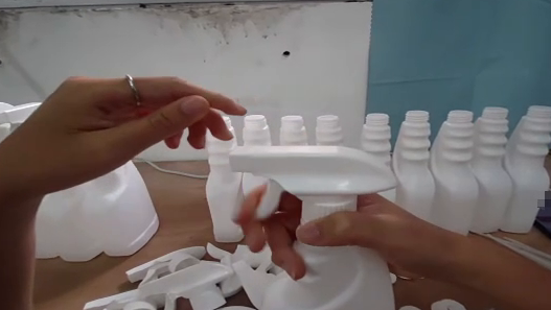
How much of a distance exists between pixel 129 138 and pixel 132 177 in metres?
0.305

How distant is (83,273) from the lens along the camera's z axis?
44.2 cm

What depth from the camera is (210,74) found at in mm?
669

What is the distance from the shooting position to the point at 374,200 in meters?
0.195

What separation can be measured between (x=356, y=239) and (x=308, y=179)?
0.047 m

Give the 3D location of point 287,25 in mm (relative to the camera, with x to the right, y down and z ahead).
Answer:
(23, -325, 611)

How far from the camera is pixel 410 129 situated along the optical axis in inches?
15.40

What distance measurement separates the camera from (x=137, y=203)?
473 mm

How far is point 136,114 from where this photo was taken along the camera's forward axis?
0.180 meters

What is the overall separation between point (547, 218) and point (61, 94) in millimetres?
601

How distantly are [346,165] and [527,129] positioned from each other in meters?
0.356

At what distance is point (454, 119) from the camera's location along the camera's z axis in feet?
1.228

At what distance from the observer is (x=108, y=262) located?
1.505ft

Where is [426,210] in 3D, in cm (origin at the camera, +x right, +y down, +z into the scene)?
(18.7, 9.1, 40.3)

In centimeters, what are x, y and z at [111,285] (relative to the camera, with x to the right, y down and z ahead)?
(-19.3, 20.5, 41.6)

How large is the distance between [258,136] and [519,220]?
371mm

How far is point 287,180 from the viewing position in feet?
0.580
